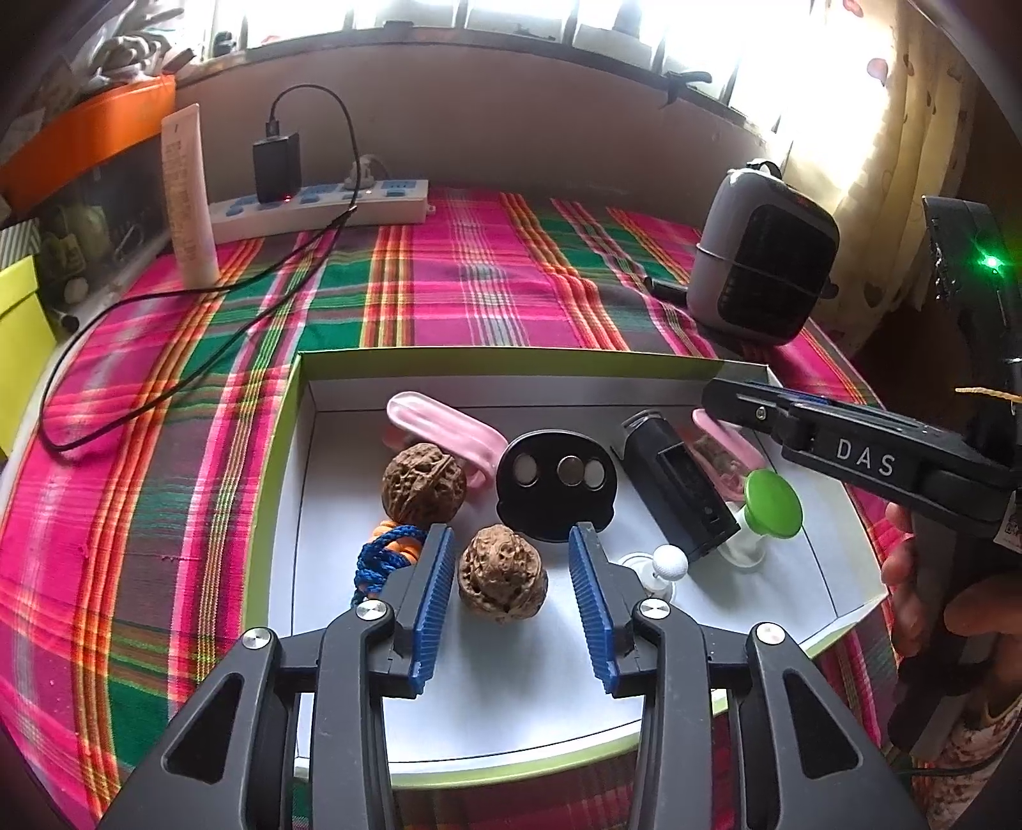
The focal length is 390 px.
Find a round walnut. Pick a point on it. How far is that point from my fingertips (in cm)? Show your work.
Where the fingertips would meet: pixel (510, 536), depth ≈ 13.1 cm
Round walnut: pixel (502, 574), depth ≈ 10.4 cm
Forward = object depth - fingertip depth = 10.4 - 13.1 = -2.7 cm
Right of the fingertips ≈ -0.2 cm
Down from the fingertips ≈ 0.4 cm
Distance = √(forward² + right² + down²) = √((-2.7)² + (-0.2)² + 0.4²) = 2.7 cm
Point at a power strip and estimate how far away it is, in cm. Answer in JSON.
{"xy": [391, 200], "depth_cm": 29.3}
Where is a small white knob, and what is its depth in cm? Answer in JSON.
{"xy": [669, 560], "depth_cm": 11.1}
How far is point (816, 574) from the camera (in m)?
0.147
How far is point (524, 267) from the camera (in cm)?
28.1
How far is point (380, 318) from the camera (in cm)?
21.4
